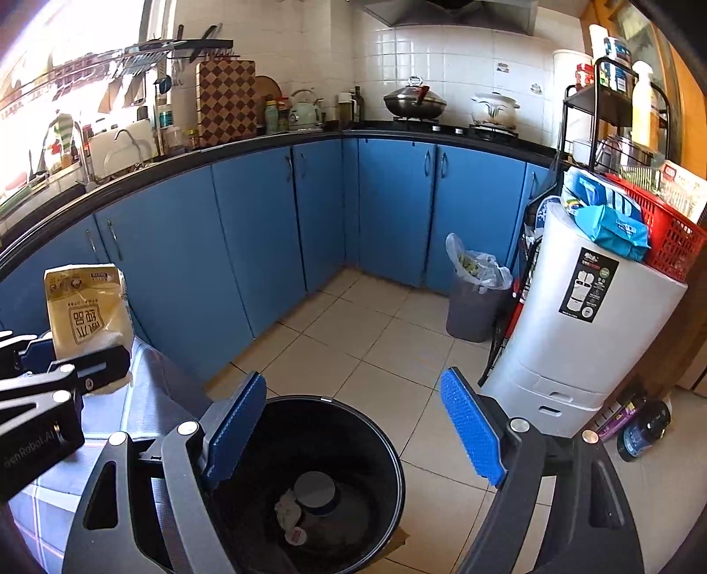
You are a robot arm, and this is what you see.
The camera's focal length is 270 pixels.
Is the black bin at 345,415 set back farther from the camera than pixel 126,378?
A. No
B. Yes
B
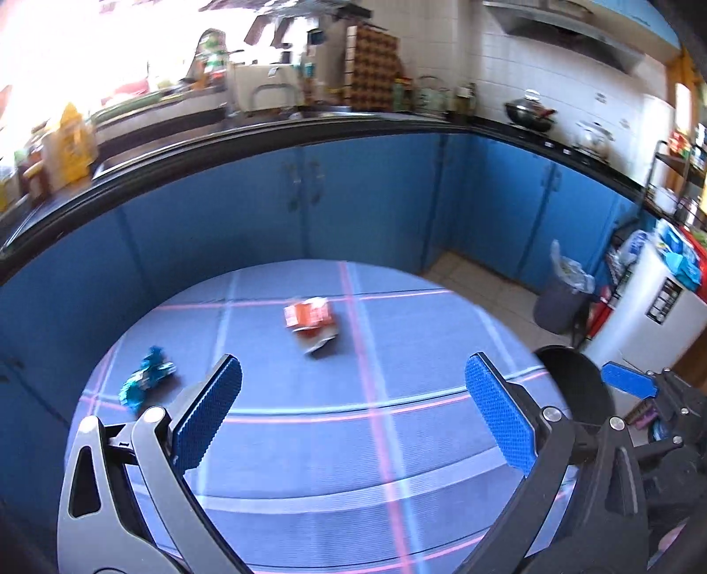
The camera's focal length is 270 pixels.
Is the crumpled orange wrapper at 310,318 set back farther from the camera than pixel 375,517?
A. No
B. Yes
B
